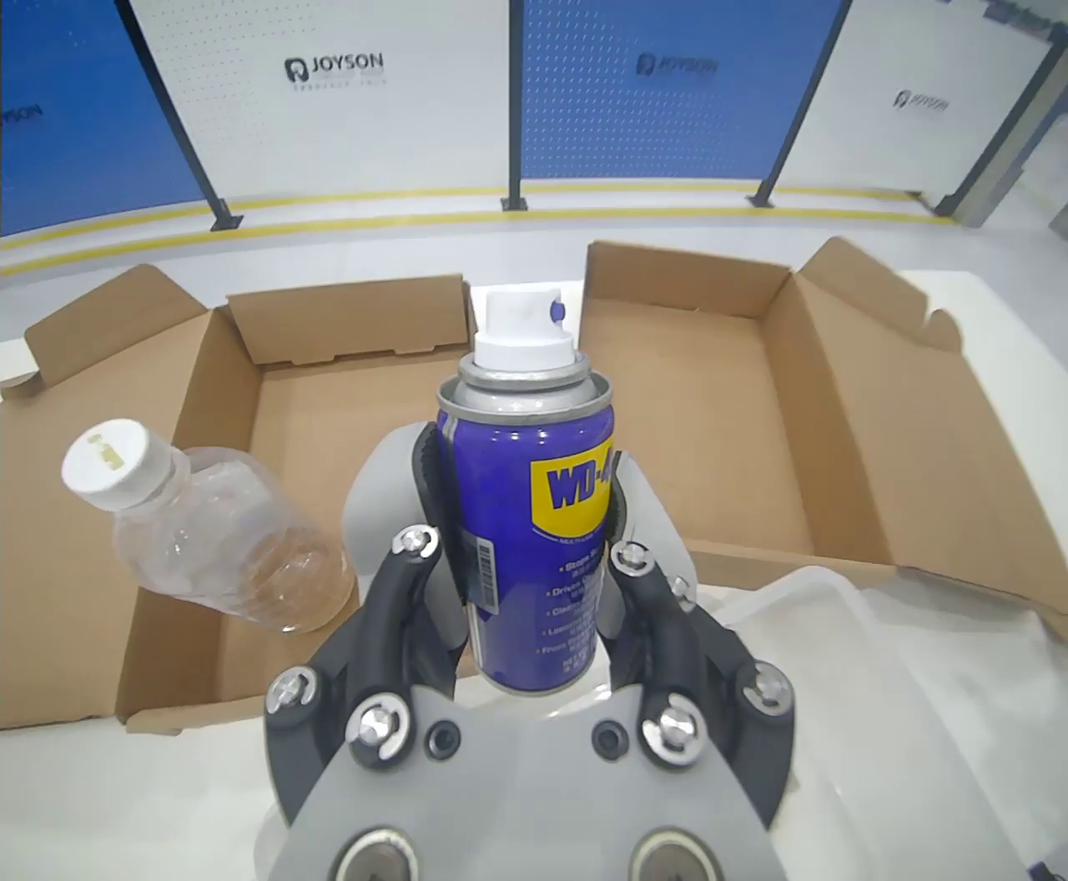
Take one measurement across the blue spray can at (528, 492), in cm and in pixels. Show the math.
Physical size ~ 4.1 cm
Edges: (455, 495), (609, 490)
Size in the image = sqrt((609 - 455)**2 + (495 - 490)**2) = 154 px
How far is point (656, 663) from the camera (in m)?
0.070
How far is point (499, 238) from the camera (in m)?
1.936
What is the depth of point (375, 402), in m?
0.363
